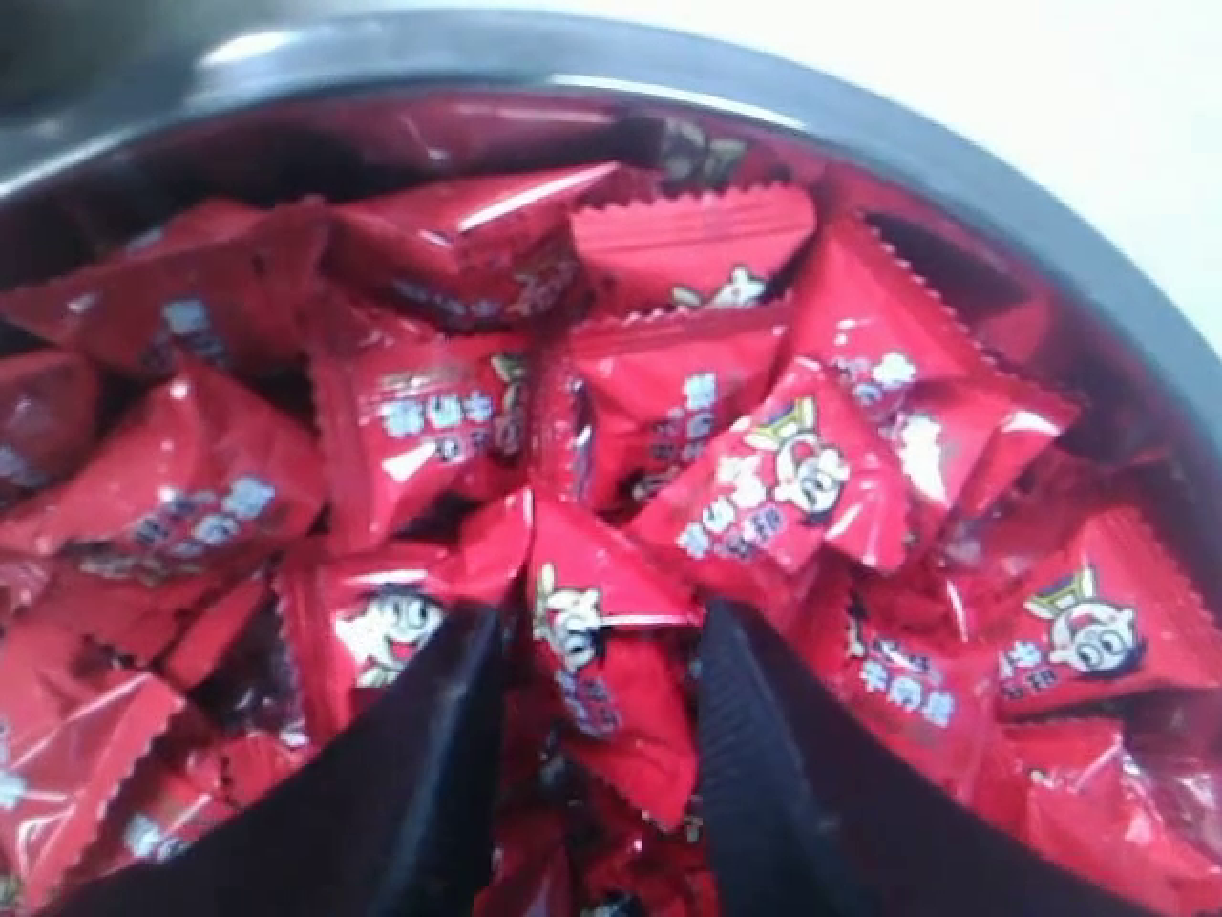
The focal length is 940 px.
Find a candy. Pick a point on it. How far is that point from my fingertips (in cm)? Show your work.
Where the fingertips would meet: pixel (604, 667), depth ~ 12.0 cm
Candy: pixel (694, 249), depth ~ 11.1 cm
Forward = object depth - fingertip depth = 11.1 - 12.0 = -0.9 cm
Right of the fingertips ~ 1.1 cm
Down from the fingertips ~ -5.2 cm
Total distance = sqrt(forward**2 + right**2 + down**2) = sqrt((-0.9)**2 + 1.1**2 + (-5.2)**2) = 5.4 cm
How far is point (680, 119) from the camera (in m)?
0.107
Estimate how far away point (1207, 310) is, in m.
0.160
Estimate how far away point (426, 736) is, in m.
0.083
